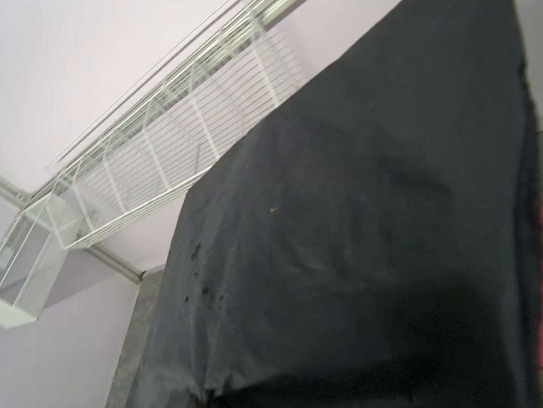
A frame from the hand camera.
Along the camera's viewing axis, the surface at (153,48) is 529 mm out.
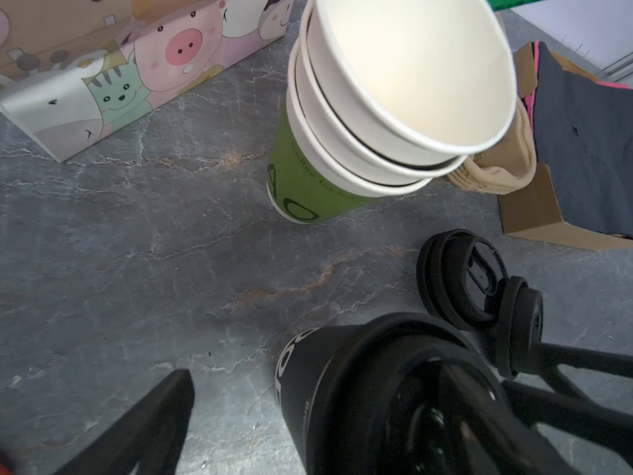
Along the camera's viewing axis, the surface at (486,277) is 249 mm out.
